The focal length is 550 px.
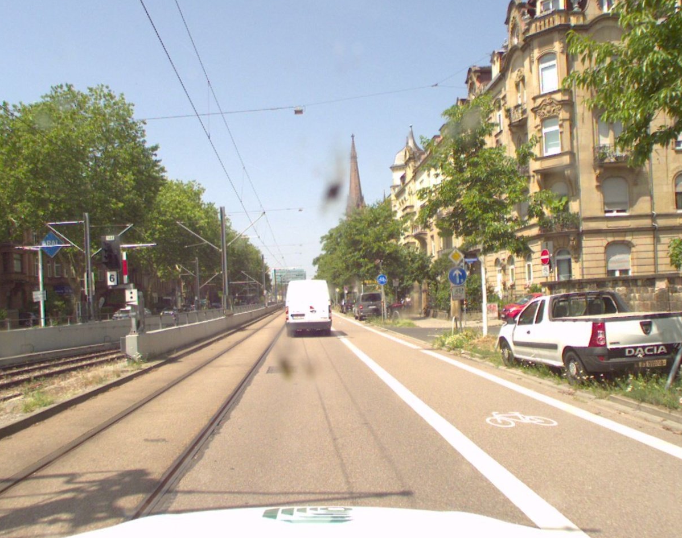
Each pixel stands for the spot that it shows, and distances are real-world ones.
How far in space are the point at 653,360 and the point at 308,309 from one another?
627 inches

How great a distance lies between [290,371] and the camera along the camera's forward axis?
39.8 feet

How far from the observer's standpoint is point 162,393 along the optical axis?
364 inches

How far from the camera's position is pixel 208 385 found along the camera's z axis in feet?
33.1

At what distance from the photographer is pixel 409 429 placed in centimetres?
650

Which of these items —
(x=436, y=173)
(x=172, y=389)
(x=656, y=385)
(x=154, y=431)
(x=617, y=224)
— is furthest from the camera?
(x=617, y=224)

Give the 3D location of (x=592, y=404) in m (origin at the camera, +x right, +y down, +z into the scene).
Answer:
(3.56, 1.93, 8.12)

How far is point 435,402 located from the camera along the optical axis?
27.1ft

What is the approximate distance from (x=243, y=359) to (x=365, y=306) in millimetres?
24990

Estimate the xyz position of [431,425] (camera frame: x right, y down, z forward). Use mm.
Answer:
(1069, 1893, 6739)

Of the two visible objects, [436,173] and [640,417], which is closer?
[640,417]

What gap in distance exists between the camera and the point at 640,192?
32.7 meters

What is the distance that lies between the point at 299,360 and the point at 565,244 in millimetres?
23587

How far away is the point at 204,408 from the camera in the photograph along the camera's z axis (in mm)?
7764

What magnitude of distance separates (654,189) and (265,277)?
42639 mm

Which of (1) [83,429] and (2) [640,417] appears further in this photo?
(2) [640,417]

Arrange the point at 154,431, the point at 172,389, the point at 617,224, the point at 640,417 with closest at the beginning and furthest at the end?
the point at 154,431 → the point at 640,417 → the point at 172,389 → the point at 617,224

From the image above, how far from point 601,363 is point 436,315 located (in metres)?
27.2

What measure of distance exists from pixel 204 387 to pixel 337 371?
325 centimetres

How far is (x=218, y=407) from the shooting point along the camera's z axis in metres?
7.91

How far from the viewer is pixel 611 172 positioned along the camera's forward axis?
107 feet

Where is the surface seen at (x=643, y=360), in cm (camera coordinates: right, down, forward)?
(465, 143, 889)

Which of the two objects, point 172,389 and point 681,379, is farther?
point 172,389
